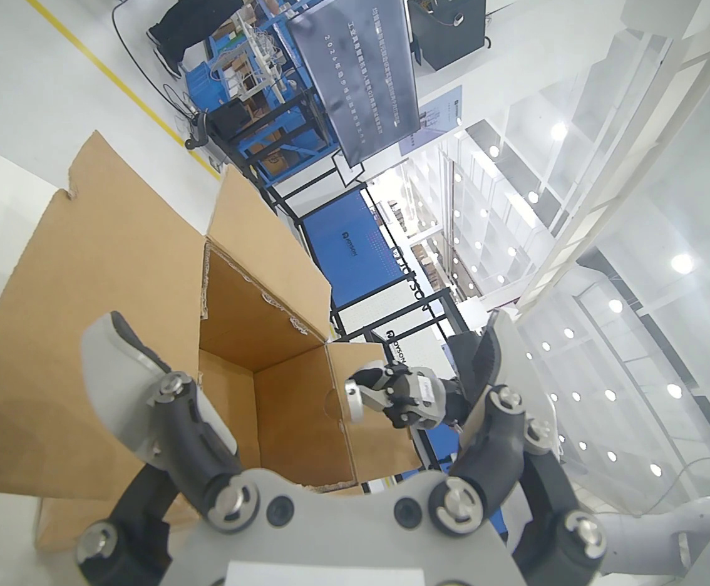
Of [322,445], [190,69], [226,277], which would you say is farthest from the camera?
[190,69]

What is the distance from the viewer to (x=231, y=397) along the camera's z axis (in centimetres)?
47.1

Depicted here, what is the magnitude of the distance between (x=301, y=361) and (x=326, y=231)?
3409 mm

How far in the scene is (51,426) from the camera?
11.8cm

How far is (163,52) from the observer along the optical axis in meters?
2.380

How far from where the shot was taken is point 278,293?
40.3 cm

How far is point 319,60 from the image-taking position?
211.6 cm

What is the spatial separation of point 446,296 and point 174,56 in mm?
3082

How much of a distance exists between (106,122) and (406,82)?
2.211 m

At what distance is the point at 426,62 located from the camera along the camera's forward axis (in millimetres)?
3258

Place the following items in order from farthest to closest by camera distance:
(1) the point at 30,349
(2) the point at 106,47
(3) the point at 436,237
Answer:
1. (3) the point at 436,237
2. (2) the point at 106,47
3. (1) the point at 30,349

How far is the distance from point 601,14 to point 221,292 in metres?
4.915

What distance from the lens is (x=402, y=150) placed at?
376.1 centimetres

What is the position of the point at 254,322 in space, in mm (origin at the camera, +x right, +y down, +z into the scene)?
(-146, 43, 430)

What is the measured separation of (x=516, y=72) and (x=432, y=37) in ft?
3.683

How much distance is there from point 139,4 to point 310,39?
182.9cm

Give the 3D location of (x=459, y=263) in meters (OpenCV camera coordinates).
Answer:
(2.528, -0.720, 7.342)

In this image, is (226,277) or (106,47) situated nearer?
(226,277)

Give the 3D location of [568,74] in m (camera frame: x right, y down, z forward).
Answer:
(2.586, -2.637, 3.514)

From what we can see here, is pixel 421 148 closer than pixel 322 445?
No

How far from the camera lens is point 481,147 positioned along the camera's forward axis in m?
6.656

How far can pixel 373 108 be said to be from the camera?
8.585 feet

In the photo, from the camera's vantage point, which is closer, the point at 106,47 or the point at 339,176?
the point at 106,47
